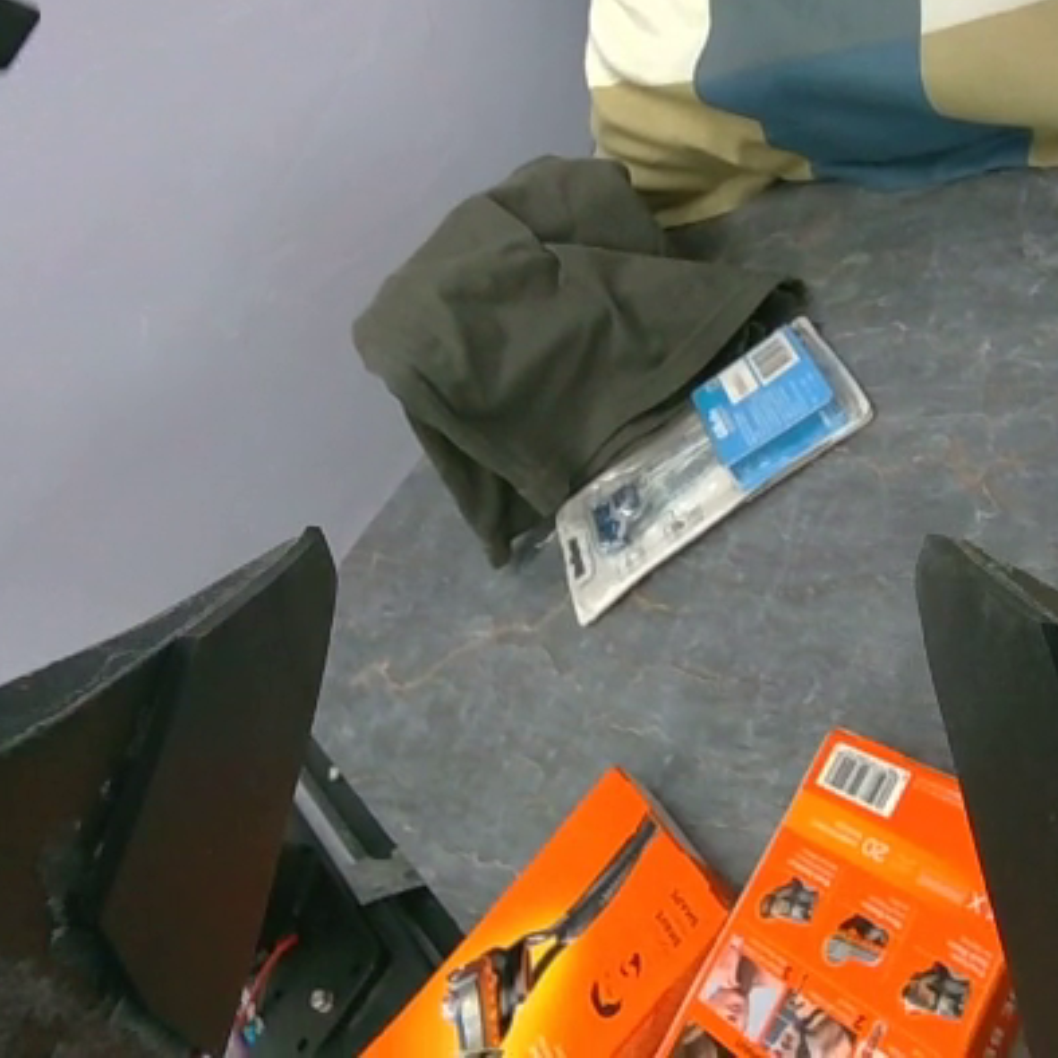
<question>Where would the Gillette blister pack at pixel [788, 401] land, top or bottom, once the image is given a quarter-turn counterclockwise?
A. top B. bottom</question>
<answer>A</answer>
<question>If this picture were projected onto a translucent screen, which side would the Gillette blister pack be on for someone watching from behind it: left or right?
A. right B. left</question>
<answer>B</answer>
